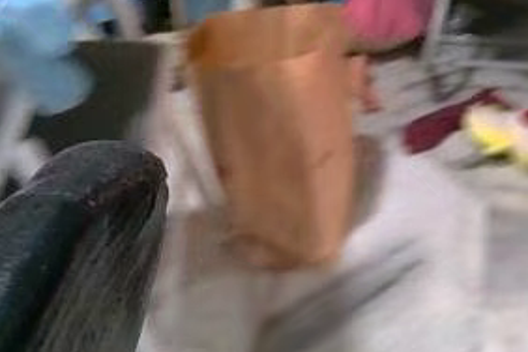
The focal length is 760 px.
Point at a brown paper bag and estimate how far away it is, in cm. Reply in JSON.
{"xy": [279, 128], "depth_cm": 104.9}
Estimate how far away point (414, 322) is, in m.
1.069
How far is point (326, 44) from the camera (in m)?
1.073
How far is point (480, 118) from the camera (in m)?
1.417
